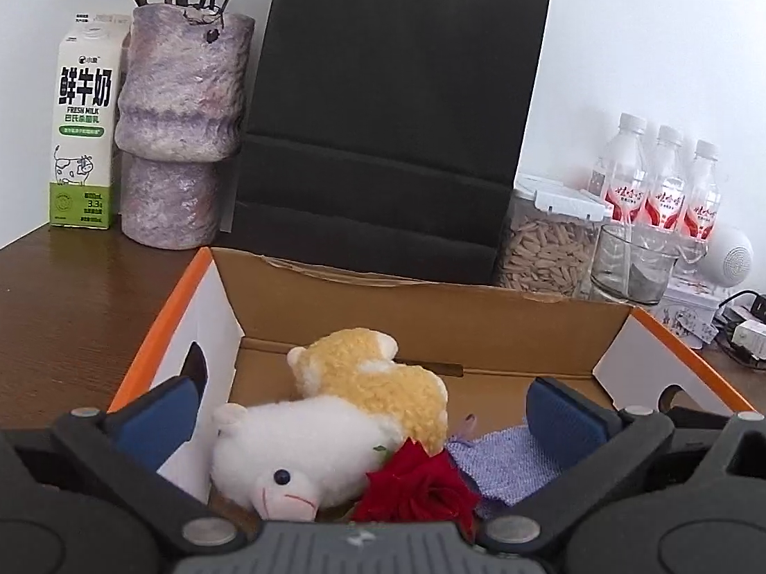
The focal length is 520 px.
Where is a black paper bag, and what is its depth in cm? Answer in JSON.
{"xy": [395, 78], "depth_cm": 45.0}
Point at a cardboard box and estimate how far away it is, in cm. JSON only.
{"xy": [245, 309], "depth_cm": 34.7}
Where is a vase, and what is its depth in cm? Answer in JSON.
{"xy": [179, 103], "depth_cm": 44.1}
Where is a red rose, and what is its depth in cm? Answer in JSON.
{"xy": [419, 485], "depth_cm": 20.6}
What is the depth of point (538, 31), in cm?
42.2
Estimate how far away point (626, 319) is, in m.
0.38
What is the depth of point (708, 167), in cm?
54.0
